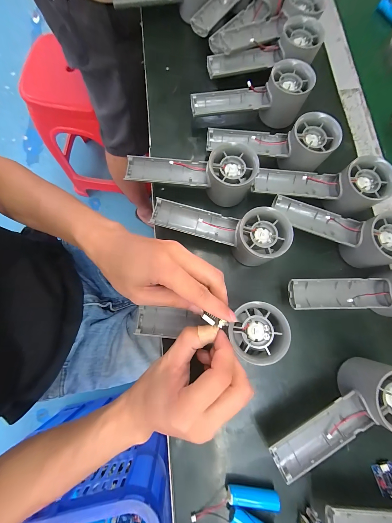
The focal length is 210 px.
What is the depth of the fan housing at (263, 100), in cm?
29.1
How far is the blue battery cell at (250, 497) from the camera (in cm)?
21.3
